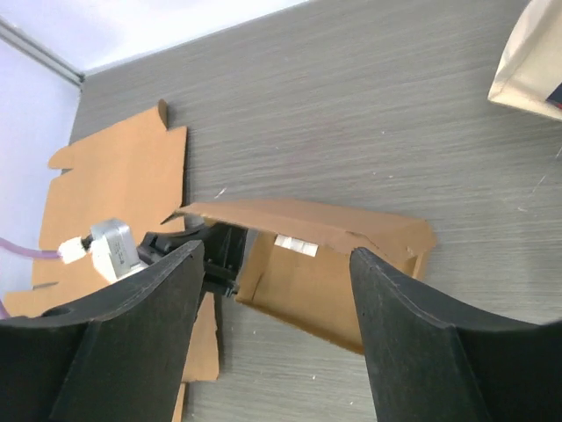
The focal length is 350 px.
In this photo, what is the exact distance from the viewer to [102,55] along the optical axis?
0.784 m

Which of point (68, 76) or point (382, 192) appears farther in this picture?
point (68, 76)

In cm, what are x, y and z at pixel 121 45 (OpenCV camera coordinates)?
(-35.3, -36.3, 74.9)

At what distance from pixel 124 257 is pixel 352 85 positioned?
377mm

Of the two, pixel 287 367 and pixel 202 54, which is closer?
pixel 287 367

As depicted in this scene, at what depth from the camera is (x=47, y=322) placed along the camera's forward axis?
0.207 feet

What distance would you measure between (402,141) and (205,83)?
0.374 m

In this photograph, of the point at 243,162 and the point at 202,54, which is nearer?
the point at 243,162

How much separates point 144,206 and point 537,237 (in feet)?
1.842

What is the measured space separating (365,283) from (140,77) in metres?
0.736

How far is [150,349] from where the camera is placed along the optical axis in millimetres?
91

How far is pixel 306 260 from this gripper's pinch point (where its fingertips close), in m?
0.303

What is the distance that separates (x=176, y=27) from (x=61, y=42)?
28.7 centimetres

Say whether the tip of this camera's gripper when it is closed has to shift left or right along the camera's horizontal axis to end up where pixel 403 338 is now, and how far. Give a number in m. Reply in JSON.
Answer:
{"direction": "right", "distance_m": 0.033}

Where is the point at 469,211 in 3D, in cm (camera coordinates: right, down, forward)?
(21.0, 0.1, 38.4)

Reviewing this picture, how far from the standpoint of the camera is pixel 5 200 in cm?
69.2

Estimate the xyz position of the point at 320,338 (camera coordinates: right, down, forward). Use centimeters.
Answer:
(4.5, 15.4, 41.3)

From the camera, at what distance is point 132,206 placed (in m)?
0.610

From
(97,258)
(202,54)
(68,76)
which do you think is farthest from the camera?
(68,76)

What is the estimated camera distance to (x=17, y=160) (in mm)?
715

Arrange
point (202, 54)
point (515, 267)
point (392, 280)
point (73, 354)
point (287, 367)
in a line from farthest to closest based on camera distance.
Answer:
1. point (202, 54)
2. point (287, 367)
3. point (515, 267)
4. point (392, 280)
5. point (73, 354)

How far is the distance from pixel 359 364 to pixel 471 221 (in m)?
0.203

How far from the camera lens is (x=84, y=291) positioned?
0.592 meters

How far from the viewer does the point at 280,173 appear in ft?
1.644

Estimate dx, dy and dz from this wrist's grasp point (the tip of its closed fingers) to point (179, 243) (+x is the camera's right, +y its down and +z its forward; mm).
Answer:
(-98, 15, 189)

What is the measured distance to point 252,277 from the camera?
456 millimetres

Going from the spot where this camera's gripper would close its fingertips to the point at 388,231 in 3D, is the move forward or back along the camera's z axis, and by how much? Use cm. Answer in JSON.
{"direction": "forward", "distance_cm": 14.1}
